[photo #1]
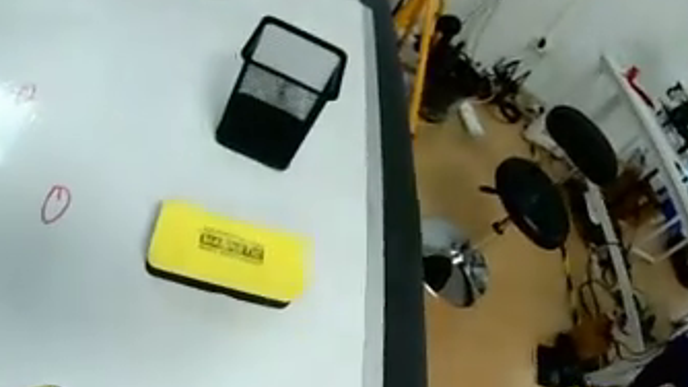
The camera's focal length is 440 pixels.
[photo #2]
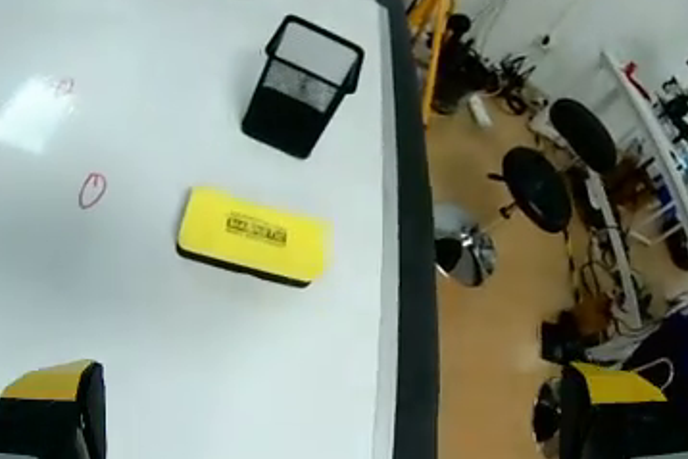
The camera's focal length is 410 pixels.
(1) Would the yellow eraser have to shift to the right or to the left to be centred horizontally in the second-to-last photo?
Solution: Right
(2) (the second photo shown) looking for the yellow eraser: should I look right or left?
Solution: Left
